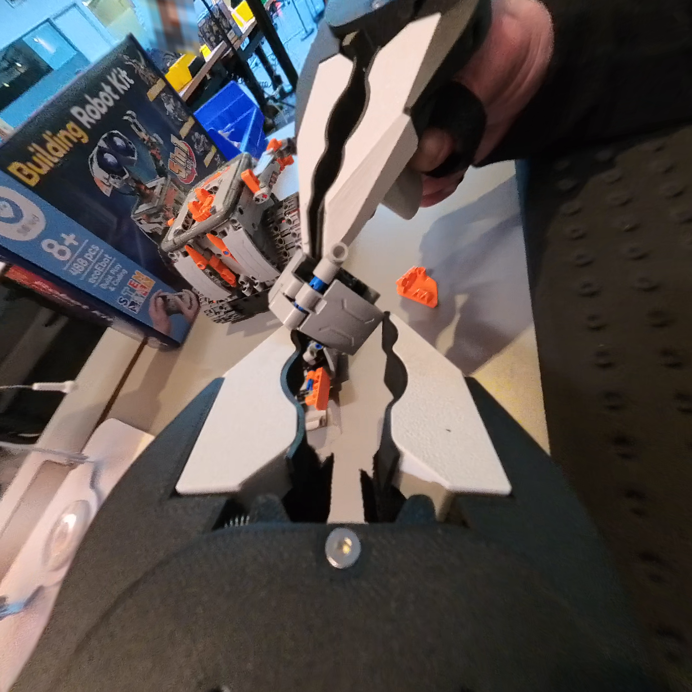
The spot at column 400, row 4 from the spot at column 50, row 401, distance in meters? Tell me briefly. Around 1.577 metres, point to point.
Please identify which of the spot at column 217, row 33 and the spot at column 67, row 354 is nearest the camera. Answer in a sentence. Pretty sure it's the spot at column 67, row 354.
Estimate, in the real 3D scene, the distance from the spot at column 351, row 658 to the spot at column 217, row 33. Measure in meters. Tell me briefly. Close to 3.451 metres.
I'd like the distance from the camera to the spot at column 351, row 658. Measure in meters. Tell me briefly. Maybe 0.038 metres.
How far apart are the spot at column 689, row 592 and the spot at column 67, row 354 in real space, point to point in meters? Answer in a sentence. That's roughly 1.644 metres.
